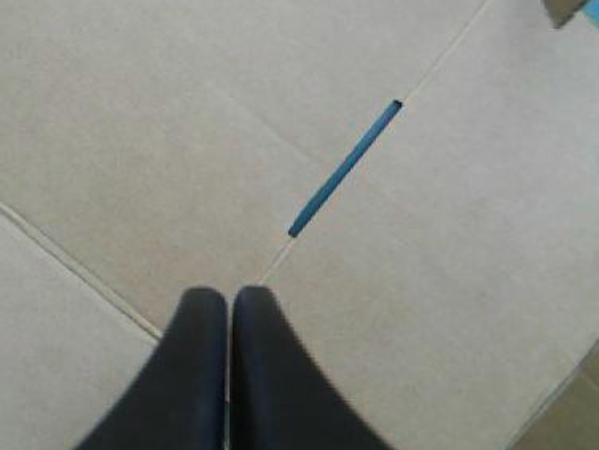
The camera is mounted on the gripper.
Prompt: Estimate the camera's range to the surface at (x=379, y=82).
Response: About 11 inches from the camera.

Prompt: Need depth of the surface at (x=10, y=7) from the camera.
Response: Depth: 10 inches.

Prompt: How far back from the lens is the surface at (x=343, y=114)?
Response: Depth: 11 inches.

Prompt: How distant is the surface at (x=86, y=339) from the surface at (x=343, y=114)?
Response: Close to 5 inches.

